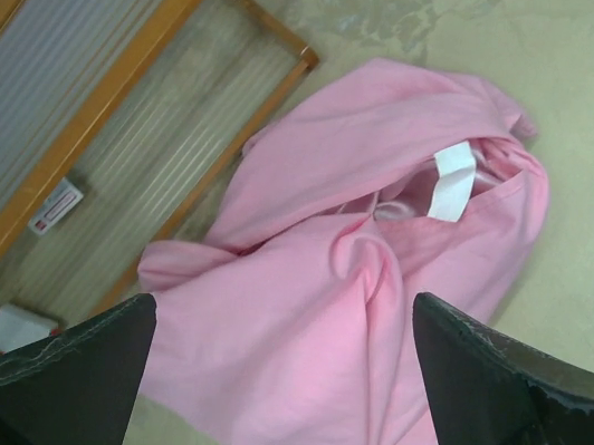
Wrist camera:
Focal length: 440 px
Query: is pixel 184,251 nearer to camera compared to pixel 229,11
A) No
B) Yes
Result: B
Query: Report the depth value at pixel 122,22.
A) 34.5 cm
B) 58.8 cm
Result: A
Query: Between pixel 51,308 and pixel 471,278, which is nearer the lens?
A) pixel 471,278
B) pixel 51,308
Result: A
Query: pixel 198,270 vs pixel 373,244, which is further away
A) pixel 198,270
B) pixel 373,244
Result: A
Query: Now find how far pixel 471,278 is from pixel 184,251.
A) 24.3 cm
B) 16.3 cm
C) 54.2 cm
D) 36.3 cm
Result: A
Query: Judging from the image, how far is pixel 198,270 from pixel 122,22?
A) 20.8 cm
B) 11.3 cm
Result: A
